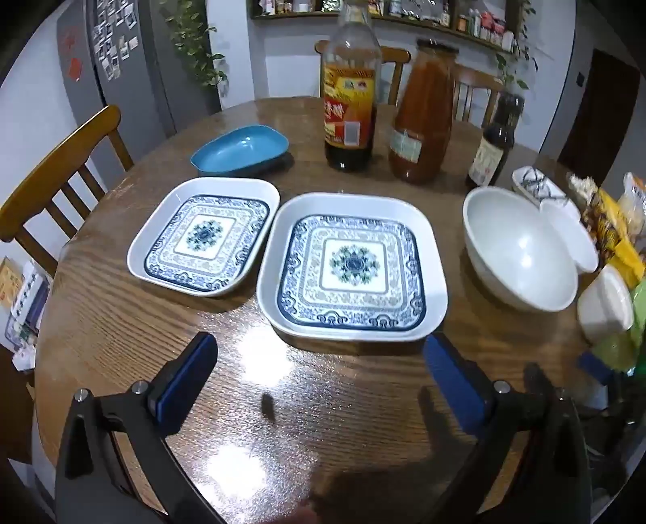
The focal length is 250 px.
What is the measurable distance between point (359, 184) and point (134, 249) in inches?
9.79

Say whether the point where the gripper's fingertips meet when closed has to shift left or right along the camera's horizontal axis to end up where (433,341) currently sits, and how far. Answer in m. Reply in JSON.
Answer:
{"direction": "right", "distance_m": 0.050}

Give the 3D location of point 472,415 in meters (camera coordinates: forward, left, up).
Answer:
(0.060, -0.050, -0.051)

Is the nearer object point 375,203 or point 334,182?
point 375,203

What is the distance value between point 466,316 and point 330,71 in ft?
0.855

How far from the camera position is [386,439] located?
0.393ft

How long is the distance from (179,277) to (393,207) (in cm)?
20.8

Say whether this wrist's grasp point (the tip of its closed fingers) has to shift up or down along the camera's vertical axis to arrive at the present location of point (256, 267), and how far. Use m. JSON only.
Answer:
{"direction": "up", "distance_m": 0.032}

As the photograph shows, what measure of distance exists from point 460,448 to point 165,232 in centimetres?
31.7

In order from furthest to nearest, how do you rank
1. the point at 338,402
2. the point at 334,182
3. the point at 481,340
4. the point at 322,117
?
1. the point at 322,117
2. the point at 334,182
3. the point at 481,340
4. the point at 338,402

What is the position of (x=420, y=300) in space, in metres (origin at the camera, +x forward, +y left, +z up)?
(0.177, -0.073, -0.027)

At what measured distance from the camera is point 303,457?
4.47 inches

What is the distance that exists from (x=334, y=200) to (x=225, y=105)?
1.371m

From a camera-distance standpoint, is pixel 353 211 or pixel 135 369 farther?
pixel 353 211

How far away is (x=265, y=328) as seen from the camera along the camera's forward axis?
0.166 metres

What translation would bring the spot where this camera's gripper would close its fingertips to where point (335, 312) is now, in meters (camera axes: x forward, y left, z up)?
(0.042, -0.008, 0.000)

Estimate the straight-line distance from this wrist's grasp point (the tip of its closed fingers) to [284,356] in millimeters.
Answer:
44

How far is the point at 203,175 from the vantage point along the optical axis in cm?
26.7

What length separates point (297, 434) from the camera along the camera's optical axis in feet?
0.403

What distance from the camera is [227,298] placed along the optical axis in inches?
7.07

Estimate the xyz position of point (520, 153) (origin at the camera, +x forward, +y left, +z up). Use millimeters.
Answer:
(382, -438, 247)

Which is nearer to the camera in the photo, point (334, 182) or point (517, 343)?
point (517, 343)

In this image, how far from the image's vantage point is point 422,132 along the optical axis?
222 millimetres

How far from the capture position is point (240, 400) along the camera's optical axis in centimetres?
13.5

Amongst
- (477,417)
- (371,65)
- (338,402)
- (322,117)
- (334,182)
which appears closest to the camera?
(477,417)

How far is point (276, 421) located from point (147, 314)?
5.40 inches

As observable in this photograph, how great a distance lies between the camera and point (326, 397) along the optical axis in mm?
138
